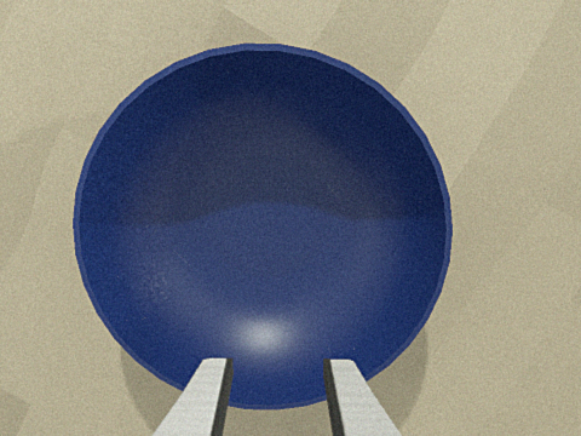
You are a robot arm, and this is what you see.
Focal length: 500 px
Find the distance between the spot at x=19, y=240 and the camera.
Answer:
~295 millimeters
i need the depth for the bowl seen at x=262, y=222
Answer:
~287 millimeters
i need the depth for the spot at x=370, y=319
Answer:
~273 millimeters
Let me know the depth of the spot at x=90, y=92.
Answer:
~275 millimeters
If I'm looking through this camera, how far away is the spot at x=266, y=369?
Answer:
~276 millimeters
